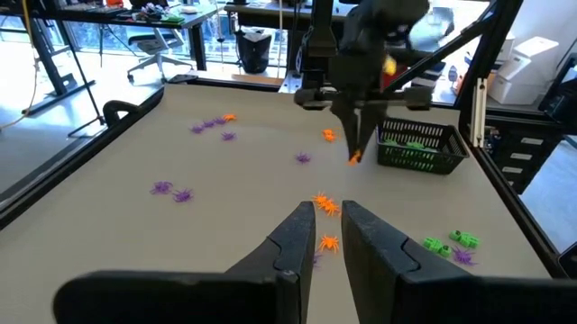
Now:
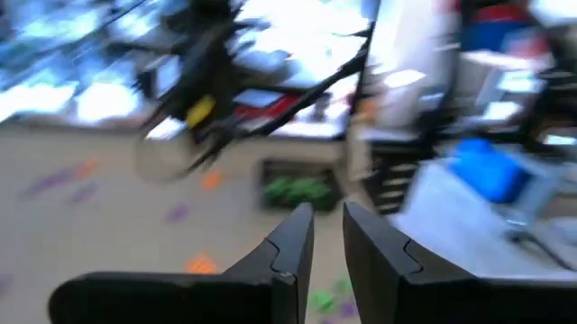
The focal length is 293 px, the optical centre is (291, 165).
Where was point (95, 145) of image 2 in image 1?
[231, 105]
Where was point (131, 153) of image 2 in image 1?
[259, 113]
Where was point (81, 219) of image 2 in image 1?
[229, 159]
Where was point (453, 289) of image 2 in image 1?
on the gripper
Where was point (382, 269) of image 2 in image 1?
on the gripper
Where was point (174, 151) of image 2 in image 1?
[293, 113]
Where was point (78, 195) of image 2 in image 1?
[225, 142]
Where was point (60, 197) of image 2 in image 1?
[213, 142]
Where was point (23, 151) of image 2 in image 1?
[184, 108]
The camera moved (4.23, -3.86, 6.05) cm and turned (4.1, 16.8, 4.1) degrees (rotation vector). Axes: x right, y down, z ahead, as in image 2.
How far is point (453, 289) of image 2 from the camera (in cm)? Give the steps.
In image 1: it moves with the camera, so can't triangulate
Depth: about 4.1 cm
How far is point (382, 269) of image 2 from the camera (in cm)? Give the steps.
In image 1: it moves with the camera, so can't triangulate
Depth: about 6.6 cm
